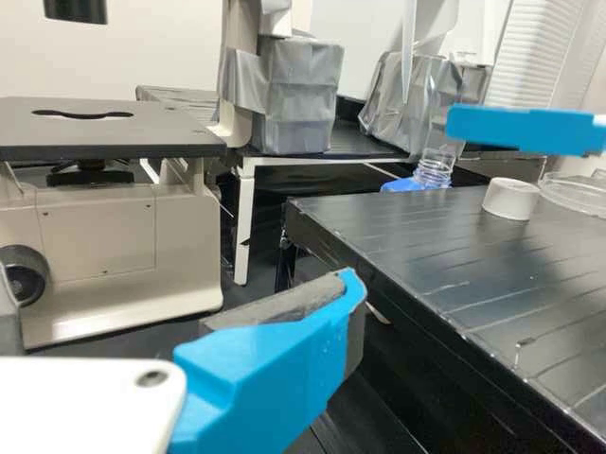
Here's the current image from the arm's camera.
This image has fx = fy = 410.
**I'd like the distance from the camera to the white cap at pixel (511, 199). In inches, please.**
Roughly 13.5 in.

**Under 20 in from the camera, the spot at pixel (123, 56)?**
No.

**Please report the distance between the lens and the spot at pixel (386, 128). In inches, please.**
I'd say 21.7 in.

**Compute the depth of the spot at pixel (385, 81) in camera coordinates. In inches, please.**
Around 21.6 in.

